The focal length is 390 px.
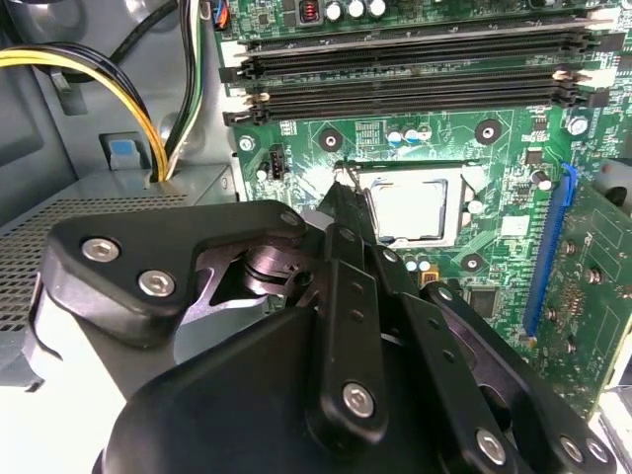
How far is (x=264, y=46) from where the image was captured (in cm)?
16.3

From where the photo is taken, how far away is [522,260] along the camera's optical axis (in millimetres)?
218

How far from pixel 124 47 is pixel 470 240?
206 millimetres

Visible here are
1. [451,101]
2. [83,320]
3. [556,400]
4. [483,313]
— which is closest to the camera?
[83,320]

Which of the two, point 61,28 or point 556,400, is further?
point 61,28

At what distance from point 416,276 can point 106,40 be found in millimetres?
208

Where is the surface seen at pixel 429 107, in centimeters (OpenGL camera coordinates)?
(5.2, 5.9, -17.8)

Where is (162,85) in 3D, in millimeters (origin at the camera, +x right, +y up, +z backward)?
(-80, 78, -203)

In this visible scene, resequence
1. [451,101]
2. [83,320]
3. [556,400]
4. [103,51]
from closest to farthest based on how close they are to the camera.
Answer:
[83,320] < [556,400] < [451,101] < [103,51]

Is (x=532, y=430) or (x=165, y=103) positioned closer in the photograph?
(x=532, y=430)

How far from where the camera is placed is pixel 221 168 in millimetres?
215

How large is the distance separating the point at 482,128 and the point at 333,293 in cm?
13.8

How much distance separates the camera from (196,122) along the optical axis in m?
0.21

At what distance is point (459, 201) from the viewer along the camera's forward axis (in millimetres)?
202

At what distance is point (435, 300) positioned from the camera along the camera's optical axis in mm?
117

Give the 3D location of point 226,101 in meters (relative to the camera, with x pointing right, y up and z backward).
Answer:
(-0.040, 0.060, -0.176)

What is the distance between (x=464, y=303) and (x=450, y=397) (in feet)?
0.18

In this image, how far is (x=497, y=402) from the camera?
97 millimetres

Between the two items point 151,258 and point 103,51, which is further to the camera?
point 103,51

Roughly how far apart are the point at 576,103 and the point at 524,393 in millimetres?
129

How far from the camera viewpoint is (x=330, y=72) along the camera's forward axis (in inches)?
7.07

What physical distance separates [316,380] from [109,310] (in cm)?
3.8

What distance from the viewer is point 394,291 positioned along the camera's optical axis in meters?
0.11
